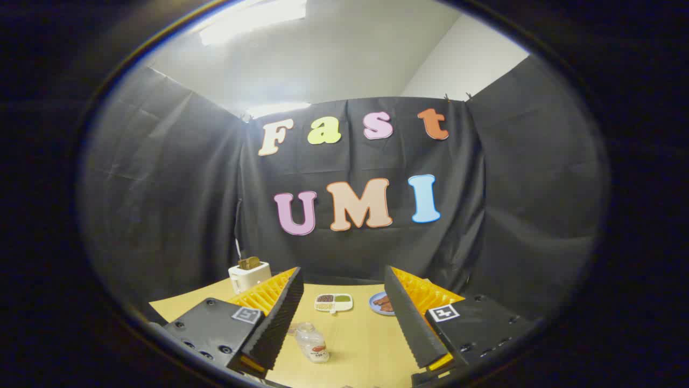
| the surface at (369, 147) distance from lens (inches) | 43 |
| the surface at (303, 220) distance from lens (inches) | 44 |
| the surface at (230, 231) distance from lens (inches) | 45 |
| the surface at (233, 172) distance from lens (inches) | 49 |
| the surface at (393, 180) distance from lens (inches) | 41 |
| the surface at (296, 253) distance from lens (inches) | 43 |
